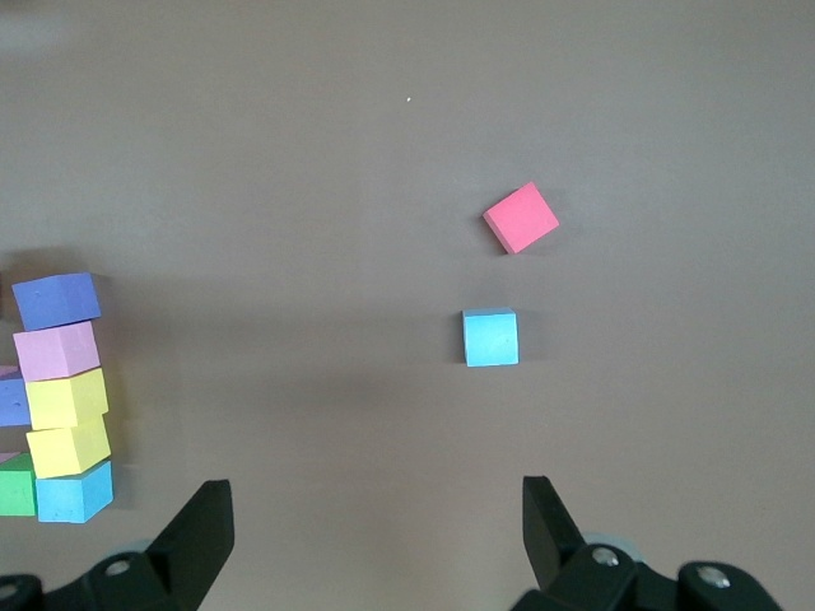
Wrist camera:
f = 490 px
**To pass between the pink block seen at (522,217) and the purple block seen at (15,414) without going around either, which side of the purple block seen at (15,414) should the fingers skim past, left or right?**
right

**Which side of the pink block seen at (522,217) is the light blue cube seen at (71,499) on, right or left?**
left

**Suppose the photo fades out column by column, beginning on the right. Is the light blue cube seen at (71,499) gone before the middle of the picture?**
no

